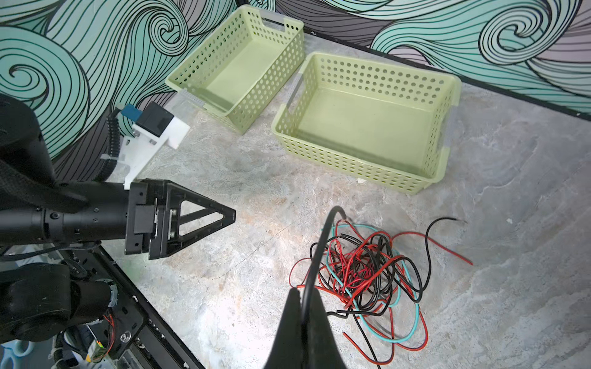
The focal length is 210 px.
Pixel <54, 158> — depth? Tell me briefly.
Estimated at 18 in.
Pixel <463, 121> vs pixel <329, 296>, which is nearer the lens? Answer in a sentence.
That would be pixel <329, 296>.
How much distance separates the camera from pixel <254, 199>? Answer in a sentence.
It's about 17 in away.
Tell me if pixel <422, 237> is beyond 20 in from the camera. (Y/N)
N.
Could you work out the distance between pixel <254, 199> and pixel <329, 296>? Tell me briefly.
About 9 in, straight-line.
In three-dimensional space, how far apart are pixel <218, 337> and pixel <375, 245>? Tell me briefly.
Best guess: 12 in.
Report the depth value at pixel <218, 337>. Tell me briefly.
Looks like 13 in.
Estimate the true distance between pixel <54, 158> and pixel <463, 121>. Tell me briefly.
Around 35 in.
